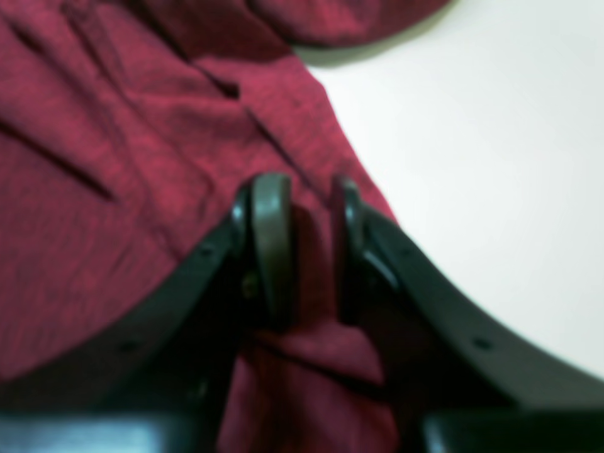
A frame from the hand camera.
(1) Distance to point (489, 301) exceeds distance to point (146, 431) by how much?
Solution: ~83 millimetres
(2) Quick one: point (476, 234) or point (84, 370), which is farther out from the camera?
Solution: Point (476, 234)
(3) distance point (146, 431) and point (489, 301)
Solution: ~118 millimetres
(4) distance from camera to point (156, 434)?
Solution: ~38 millimetres
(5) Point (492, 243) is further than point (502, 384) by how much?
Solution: ~78 millimetres
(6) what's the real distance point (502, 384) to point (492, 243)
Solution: ~90 millimetres
